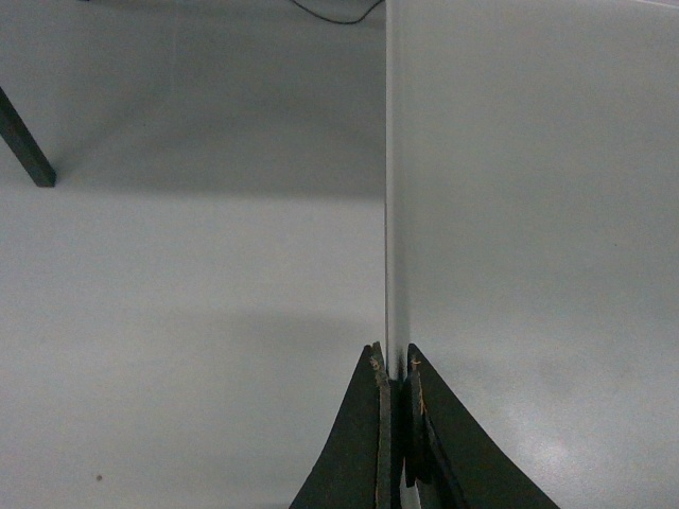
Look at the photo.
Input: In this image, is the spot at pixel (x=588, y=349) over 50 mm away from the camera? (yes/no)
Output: yes
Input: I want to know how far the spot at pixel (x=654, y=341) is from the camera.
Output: 123 mm
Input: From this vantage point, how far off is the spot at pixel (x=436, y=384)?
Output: 82 mm
